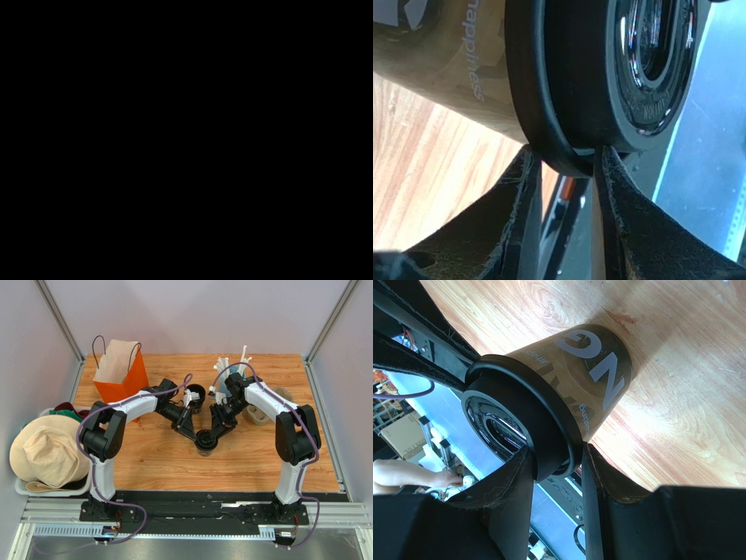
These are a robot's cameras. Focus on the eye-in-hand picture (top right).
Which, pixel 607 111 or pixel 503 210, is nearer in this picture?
pixel 503 210

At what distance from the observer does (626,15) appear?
0.130 m

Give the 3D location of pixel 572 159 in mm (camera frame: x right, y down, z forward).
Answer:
(3, 5, 137)

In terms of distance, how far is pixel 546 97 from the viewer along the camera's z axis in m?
0.125

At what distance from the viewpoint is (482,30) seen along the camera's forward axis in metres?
0.131

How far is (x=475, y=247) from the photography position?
0.264ft

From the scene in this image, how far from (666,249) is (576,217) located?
0.294 metres

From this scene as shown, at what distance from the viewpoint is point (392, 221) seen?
23.1 centimetres

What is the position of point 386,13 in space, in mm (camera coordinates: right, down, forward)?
(-52, -38, 158)

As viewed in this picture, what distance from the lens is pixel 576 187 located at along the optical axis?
0.373 meters

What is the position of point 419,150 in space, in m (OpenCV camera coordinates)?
(-0.060, 0.004, 0.234)

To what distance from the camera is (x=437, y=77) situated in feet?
0.503

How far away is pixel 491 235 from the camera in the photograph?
0.086 meters

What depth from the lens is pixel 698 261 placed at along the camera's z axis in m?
0.076

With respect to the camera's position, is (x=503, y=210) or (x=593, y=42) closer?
(x=503, y=210)

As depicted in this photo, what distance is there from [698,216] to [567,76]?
0.517 m

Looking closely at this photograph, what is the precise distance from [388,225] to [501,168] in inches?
2.87

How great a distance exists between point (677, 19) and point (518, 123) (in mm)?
59

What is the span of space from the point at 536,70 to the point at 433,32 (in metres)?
0.039

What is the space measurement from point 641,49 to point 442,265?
92mm
